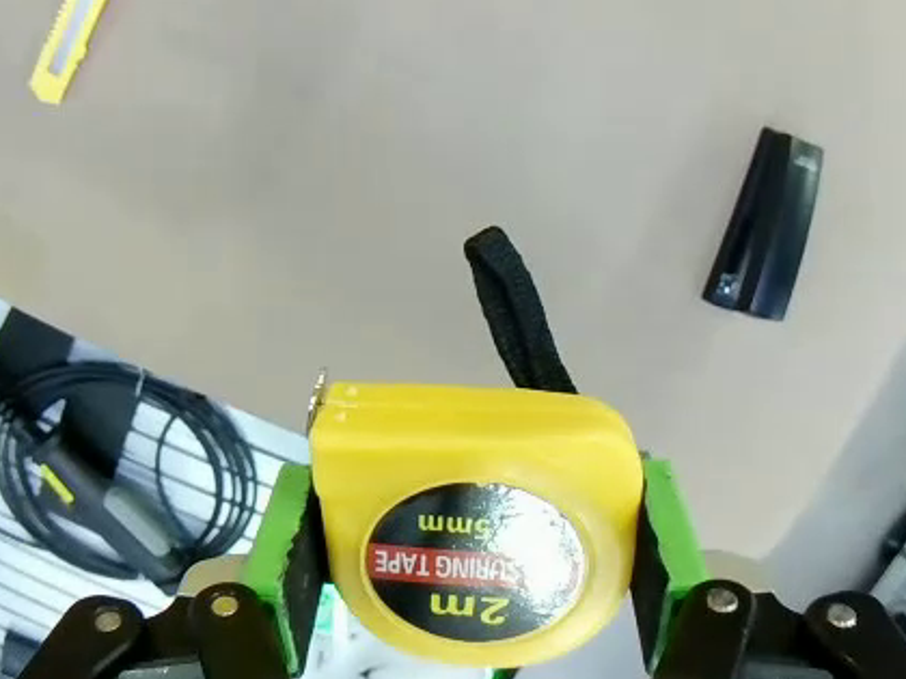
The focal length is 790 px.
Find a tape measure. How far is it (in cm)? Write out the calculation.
Position in the image: (479, 507)
Endpoints: (324, 519), (634, 535)
Apparent span = sqrt((634 - 324)**2 + (535 - 519)**2) = 310 px
Physical span ~ 5.1 cm
Distance from the camera = focal length * physical span / apparent span = 790 * 5.1 / 310 = 13.0 cm
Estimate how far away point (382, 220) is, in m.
0.452
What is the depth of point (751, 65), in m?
0.462
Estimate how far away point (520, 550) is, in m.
0.121
